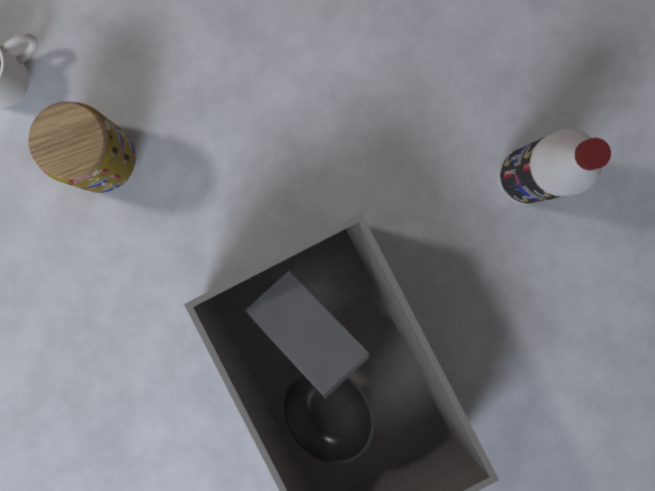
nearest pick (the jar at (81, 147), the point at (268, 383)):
the jar at (81, 147)
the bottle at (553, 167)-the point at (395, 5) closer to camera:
the bottle at (553, 167)
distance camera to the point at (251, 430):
71.8 centimetres
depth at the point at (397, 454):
89.4 centimetres
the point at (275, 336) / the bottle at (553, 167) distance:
33.3 centimetres
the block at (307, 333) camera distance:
75.7 centimetres
